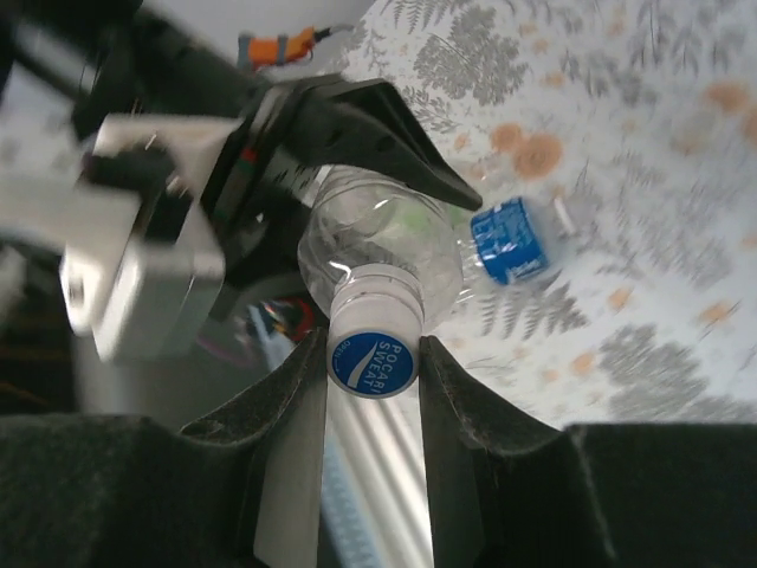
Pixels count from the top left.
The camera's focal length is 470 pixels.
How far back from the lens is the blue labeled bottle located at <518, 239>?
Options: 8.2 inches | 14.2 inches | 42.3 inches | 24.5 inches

14.2 inches

